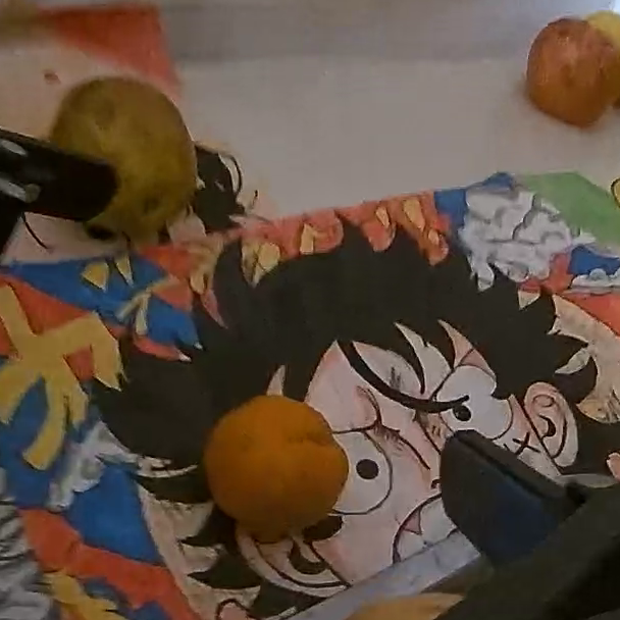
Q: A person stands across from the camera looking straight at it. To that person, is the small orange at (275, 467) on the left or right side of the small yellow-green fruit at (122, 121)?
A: left
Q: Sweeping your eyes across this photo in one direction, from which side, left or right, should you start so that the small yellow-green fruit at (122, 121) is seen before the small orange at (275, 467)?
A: left
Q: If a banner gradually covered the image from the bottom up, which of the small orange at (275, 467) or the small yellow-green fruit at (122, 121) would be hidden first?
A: the small orange
